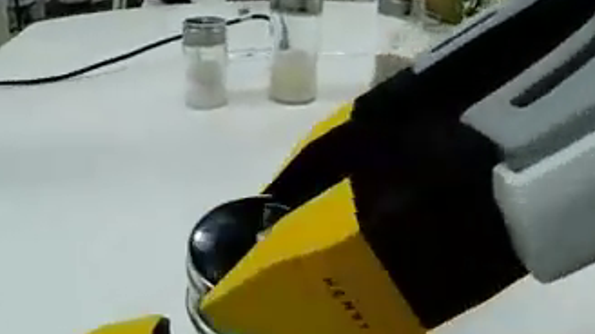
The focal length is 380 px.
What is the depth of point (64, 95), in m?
0.43
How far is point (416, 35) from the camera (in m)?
0.40
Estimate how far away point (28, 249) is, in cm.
20.8
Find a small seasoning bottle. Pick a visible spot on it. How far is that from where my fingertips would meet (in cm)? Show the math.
Where the fingertips would meet: at (248, 298), depth: about 12.4 cm
Small seasoning bottle: at (204, 35), depth: about 35.9 cm
Ahead = object depth - fingertip depth = 35.9 - 12.4 = 23.5 cm
Right of the fingertips: about -4.8 cm
Down from the fingertips: about -16.3 cm
Straight-line distance = sqrt(ahead^2 + right^2 + down^2) = sqrt(23.5^2 + (-4.8)^2 + (-16.3)^2) = 29.0 cm
